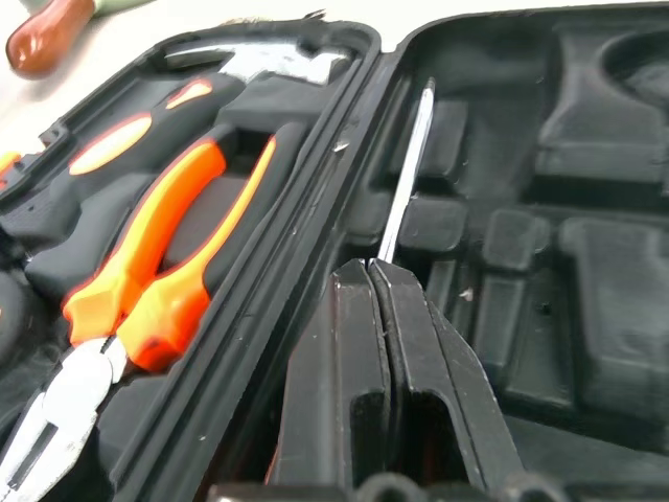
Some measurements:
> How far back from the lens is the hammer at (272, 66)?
20.0 cm.
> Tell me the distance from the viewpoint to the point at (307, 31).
20.8 cm.
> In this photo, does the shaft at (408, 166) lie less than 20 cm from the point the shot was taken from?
Yes.
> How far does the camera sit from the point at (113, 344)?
11.1 cm.
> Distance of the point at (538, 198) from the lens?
13.4 cm.
